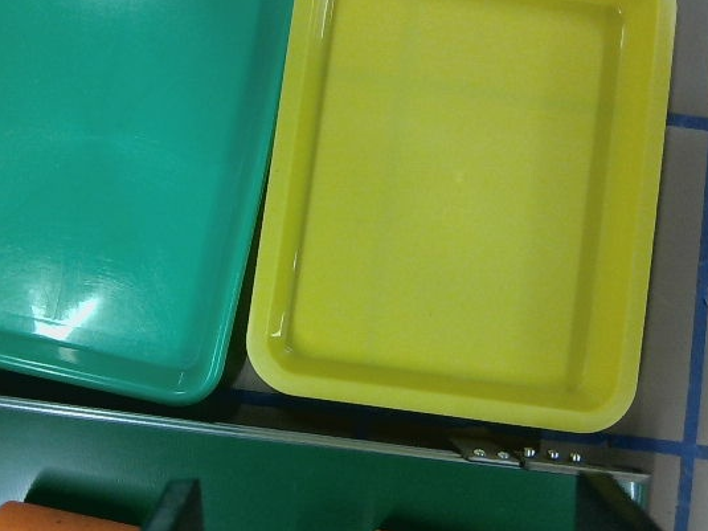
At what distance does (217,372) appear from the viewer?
0.41 metres

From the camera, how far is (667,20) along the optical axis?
0.43 m

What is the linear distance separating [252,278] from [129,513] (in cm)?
16.6

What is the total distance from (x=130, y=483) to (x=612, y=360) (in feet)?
1.05

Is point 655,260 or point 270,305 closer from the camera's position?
point 270,305

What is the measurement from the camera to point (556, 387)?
1.445ft

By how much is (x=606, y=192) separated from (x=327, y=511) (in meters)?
0.29

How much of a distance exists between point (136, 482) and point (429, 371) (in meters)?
0.20

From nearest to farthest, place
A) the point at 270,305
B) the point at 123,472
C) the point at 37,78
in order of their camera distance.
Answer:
the point at 123,472
the point at 270,305
the point at 37,78

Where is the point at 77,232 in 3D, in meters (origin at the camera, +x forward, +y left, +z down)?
(0.431, 0.196, -0.023)

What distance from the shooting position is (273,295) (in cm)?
40.9

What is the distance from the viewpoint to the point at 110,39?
1.446 ft

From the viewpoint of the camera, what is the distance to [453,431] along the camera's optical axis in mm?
435

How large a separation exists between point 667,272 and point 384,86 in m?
0.25

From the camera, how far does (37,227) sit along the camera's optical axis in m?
0.43

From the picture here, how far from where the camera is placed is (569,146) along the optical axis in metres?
0.45

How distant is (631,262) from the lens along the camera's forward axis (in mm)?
422

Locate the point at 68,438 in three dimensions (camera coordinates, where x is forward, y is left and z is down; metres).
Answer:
(0.361, 0.170, 0.103)

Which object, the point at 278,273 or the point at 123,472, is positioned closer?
the point at 123,472

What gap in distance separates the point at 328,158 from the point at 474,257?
127mm

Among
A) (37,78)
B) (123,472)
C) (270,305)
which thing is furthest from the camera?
(37,78)

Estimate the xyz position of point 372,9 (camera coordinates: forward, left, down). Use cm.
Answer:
(45.1, -1.3, -18.7)
